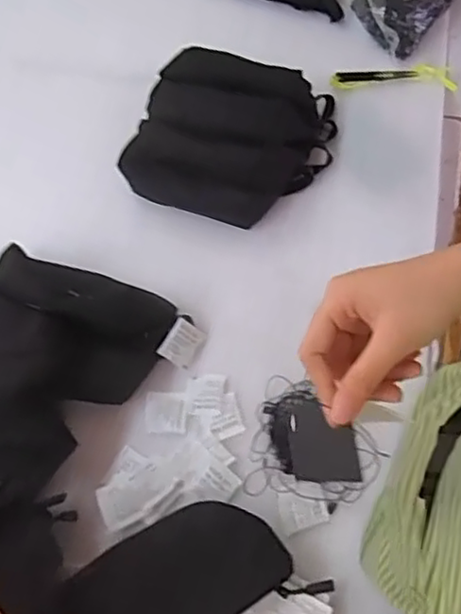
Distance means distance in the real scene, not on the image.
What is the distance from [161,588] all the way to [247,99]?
0.477 m

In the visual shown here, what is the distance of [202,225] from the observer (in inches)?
28.79

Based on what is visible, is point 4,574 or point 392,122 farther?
point 392,122

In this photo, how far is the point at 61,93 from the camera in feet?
2.770

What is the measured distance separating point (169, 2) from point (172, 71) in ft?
0.745

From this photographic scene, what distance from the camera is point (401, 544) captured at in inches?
18.47

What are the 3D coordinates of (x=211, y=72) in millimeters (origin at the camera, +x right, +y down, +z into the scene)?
(-20, -270, 696)

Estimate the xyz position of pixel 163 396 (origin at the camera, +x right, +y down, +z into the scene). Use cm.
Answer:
(-6.0, 8.2, 66.8)

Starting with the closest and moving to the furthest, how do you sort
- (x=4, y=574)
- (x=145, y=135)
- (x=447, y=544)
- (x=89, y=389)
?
(x=447, y=544)
(x=4, y=574)
(x=89, y=389)
(x=145, y=135)

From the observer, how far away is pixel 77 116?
0.837 m

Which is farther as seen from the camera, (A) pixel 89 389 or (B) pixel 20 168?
(B) pixel 20 168

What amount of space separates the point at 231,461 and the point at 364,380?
0.940ft

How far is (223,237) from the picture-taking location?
0.726m

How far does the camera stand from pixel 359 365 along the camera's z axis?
0.369 metres

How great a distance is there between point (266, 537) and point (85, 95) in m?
0.582

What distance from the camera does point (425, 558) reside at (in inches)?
17.06

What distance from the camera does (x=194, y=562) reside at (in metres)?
0.585

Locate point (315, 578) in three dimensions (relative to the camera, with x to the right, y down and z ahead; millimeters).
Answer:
(78, 225, 575)

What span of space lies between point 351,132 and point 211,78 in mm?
176

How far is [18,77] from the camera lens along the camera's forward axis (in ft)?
2.845

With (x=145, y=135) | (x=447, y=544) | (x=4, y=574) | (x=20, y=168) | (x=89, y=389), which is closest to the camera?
(x=447, y=544)

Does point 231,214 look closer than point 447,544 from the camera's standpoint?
No

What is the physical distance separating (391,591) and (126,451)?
282mm
